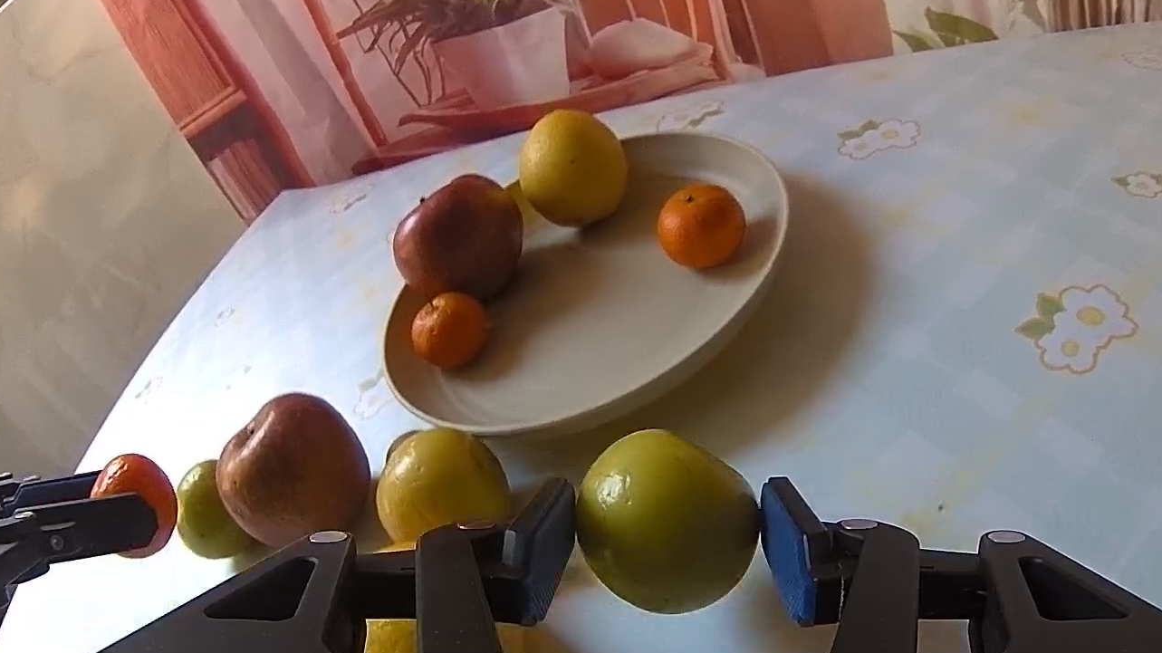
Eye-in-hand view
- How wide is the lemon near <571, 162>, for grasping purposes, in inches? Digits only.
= 2
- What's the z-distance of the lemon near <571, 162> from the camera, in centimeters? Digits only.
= 31
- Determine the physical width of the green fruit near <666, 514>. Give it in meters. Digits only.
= 0.04
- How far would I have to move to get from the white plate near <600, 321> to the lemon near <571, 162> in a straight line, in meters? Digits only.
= 0.08
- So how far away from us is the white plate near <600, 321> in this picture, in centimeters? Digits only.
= 29
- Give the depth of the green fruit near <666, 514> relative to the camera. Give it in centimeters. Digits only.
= 13
